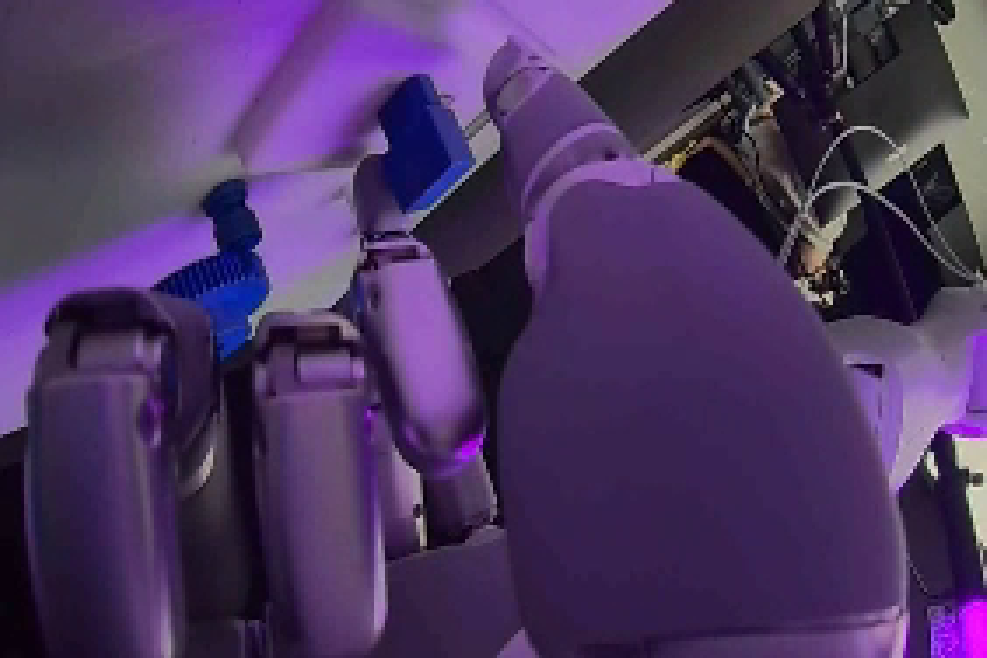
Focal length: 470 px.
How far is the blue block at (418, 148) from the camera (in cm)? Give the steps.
Real span ~ 2.7 cm
Edges: (390, 103), (446, 191)
Span in pixels = sqrt((446 - 390)**2 + (191 - 103)**2) = 104 px
Distance = focal length * real span / span in pixels = 470 * 2.7 / 104 = 12.2 cm
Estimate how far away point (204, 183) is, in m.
0.11
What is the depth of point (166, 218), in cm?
11.2
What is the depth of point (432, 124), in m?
0.12
